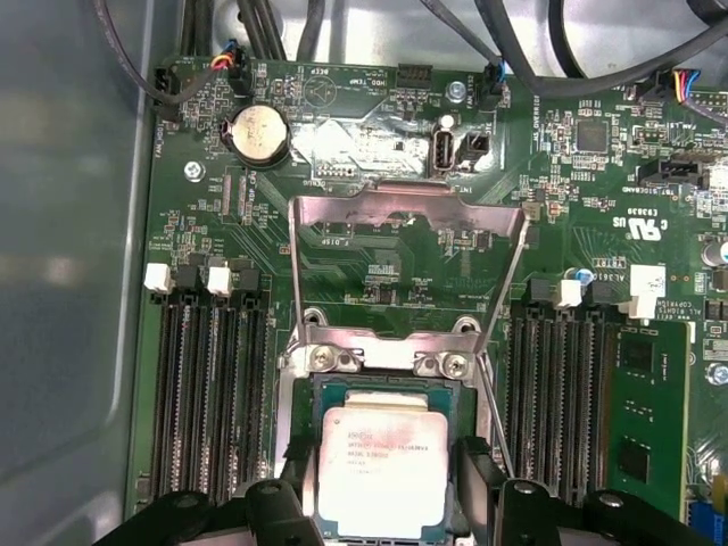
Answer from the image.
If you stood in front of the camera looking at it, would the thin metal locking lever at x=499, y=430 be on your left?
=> yes
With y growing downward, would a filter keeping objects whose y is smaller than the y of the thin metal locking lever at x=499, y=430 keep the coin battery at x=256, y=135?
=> yes
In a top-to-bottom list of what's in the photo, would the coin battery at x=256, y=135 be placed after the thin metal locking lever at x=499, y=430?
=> no
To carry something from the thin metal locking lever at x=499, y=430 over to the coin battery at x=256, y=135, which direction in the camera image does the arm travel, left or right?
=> left
